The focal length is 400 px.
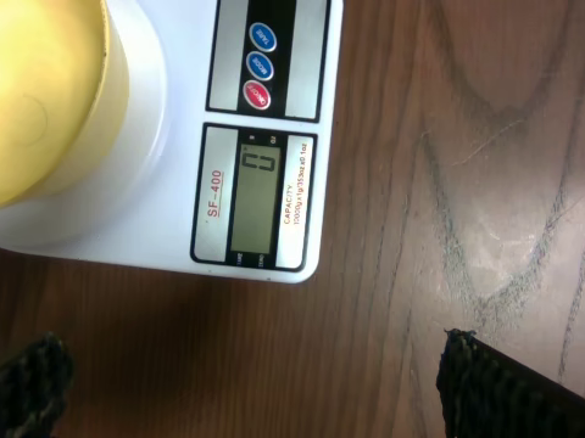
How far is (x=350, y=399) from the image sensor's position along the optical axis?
0.671ft

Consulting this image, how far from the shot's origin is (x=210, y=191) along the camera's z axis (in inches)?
7.44

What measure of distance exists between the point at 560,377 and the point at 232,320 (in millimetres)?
164

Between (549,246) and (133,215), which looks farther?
(549,246)

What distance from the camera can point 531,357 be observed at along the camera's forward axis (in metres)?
0.205

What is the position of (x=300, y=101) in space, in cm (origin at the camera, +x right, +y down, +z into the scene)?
(0.3, -5.8, 19.6)

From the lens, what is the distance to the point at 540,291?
8.11 inches

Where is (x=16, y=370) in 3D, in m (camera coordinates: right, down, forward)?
(-0.055, 0.030, 0.074)

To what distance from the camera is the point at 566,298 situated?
20.6cm

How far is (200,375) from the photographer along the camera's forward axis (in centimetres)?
20.6

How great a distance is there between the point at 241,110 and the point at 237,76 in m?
0.017

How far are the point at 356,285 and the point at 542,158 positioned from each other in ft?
0.371

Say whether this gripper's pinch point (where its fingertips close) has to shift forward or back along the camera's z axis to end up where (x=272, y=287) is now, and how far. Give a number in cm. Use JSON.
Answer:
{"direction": "forward", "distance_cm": 11.3}

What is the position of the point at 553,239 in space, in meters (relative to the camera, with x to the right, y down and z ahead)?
(0.129, 0.010, 0.207)

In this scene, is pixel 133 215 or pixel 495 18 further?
pixel 495 18

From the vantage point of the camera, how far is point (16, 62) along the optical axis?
17.3 cm

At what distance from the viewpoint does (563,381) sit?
0.669 ft

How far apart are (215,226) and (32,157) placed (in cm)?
8.9

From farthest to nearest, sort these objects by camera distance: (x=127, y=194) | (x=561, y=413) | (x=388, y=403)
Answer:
1. (x=388, y=403)
2. (x=127, y=194)
3. (x=561, y=413)

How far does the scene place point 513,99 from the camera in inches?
8.27

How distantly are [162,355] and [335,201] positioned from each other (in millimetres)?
124

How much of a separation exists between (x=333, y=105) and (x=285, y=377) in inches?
5.54

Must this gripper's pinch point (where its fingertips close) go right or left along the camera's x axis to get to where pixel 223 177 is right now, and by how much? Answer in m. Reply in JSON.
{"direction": "left", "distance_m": 0.024}

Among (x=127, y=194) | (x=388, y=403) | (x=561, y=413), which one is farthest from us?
(x=388, y=403)

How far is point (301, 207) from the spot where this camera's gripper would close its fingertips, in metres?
0.107

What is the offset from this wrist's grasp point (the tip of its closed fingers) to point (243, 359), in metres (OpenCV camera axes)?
(-0.017, 0.040, 0.111)

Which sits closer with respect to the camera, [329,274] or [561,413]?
[561,413]
